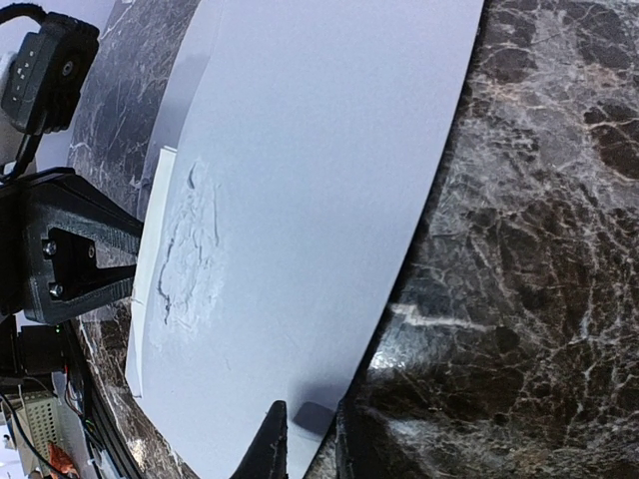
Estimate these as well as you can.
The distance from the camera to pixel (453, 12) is 75mm.
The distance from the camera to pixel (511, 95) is 68mm.
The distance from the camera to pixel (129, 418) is 217mm.
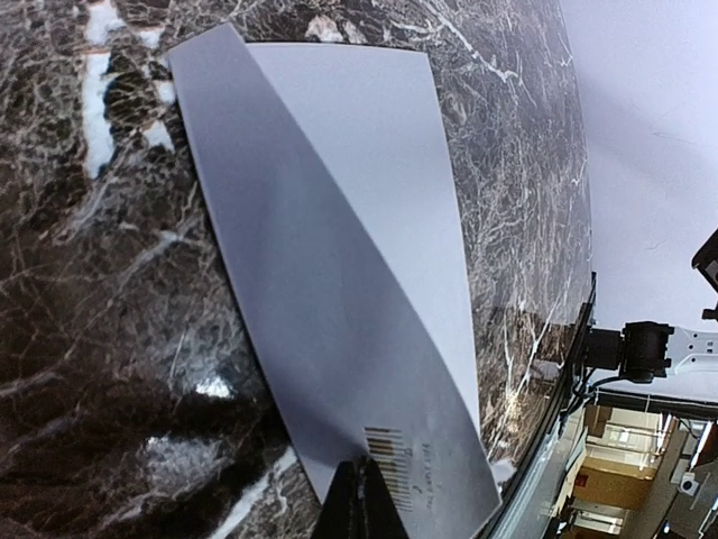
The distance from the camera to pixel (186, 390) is 79mm.
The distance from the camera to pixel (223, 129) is 75mm.
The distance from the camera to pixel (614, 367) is 472mm.
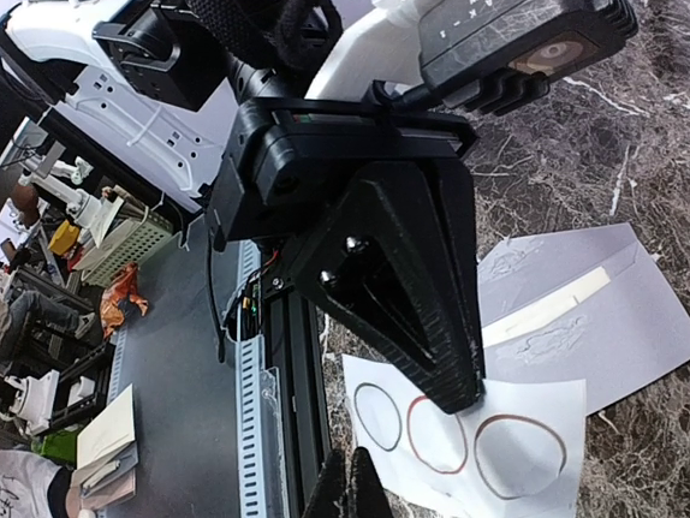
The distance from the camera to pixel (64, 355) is 2356mm.
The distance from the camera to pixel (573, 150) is 366mm.
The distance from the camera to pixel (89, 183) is 1118mm.
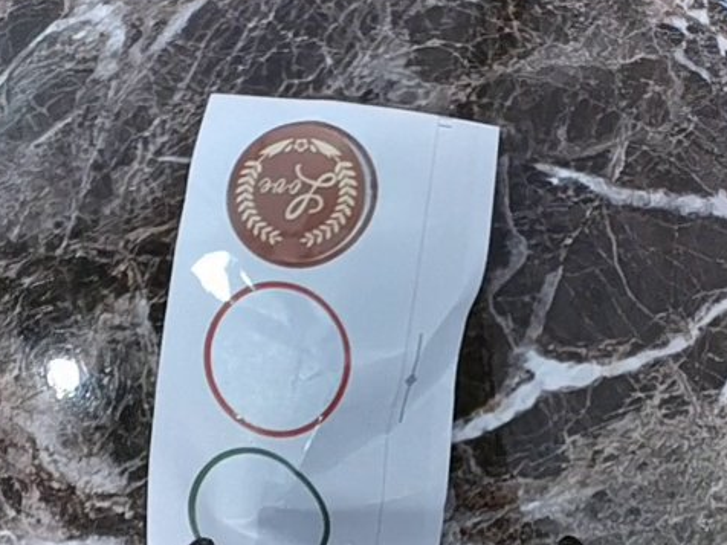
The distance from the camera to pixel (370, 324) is 109mm.
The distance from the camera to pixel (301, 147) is 114mm.
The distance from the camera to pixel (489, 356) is 110mm.
